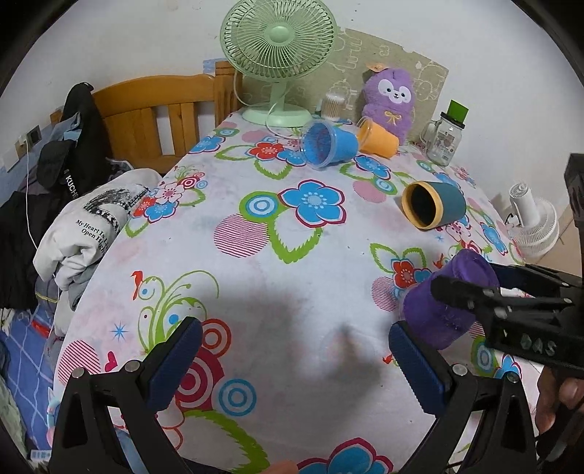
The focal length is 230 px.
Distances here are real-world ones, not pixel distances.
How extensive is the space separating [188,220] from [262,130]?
293mm

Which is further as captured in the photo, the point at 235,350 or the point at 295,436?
the point at 235,350

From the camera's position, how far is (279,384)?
0.14 metres

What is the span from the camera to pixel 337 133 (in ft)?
0.96

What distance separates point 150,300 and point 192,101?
0.61 m

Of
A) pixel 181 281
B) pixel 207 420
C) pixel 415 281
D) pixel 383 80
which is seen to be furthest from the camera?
pixel 383 80

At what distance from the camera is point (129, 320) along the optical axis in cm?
14.7

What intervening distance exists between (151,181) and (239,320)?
0.51 meters

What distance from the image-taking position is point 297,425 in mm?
122

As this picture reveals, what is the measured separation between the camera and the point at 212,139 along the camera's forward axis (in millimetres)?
366

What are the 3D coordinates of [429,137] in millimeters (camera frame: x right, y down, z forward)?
(365, -314, 462)

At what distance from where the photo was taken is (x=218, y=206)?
0.811 feet

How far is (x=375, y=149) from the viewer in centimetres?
38.5

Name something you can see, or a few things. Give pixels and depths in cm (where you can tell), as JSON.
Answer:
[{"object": "floral tablecloth", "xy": [256, 255], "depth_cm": 21.0}, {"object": "white wall", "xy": [109, 40]}]

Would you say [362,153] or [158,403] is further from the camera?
[362,153]

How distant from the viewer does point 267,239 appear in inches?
8.83

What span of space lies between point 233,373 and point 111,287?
0.14 m

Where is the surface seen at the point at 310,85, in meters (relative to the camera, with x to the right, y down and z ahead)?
(0.045, -0.461, 0.486)
